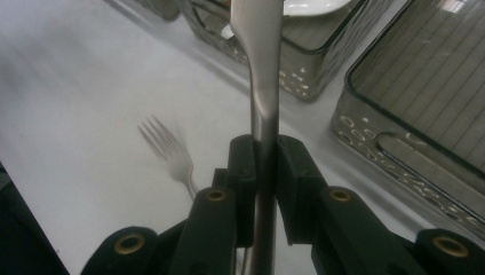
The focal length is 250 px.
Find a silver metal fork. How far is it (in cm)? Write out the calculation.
Position in the image: (168, 148)
Edges: (165, 162), (186, 148)
Apparent size = √((186 − 165)² + (162 − 148)²) = 25 px
Actual size ≈ 2.3 cm
Distance from the camera = focal length × actual size ÷ apparent size = 250 × 2.3 ÷ 25 = 23.0 cm
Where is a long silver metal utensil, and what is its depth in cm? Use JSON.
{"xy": [256, 14], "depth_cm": 8.2}
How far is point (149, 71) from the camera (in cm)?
26.4
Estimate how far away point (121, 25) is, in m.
0.292
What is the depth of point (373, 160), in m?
0.187
